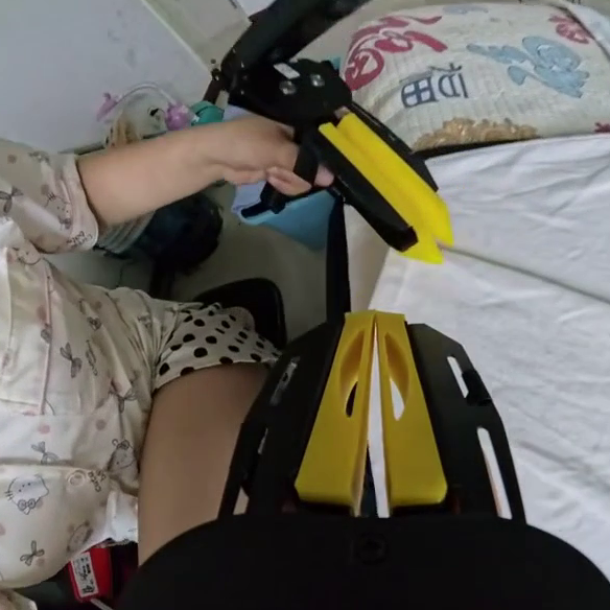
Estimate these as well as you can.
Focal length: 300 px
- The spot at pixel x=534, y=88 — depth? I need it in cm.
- It's 35.7cm away.
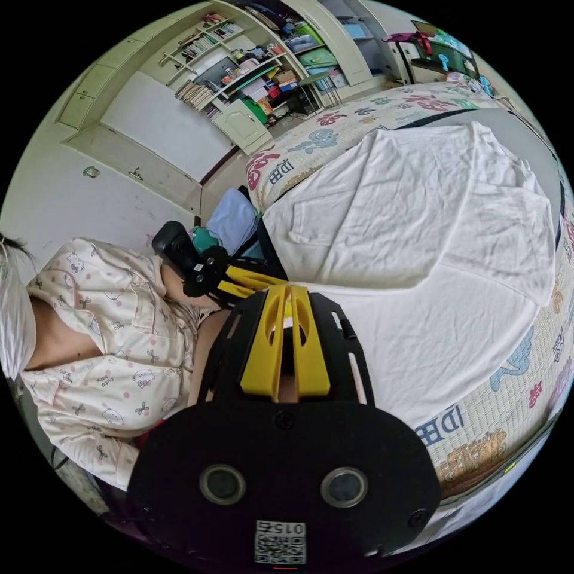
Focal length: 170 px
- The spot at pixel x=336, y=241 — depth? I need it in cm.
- It's 43.1cm away.
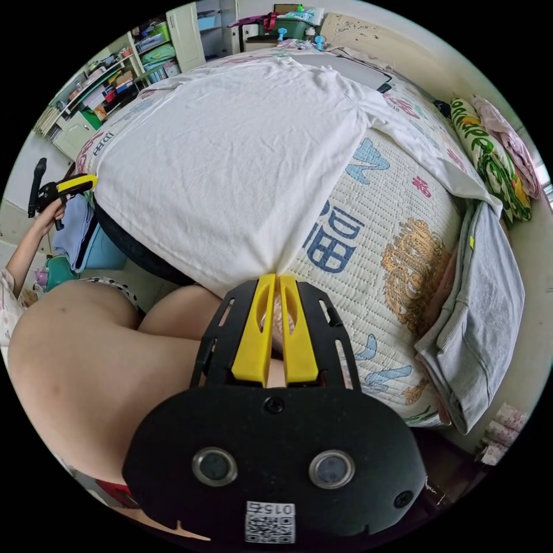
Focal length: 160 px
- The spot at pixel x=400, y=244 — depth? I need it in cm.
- It's 27.3cm away.
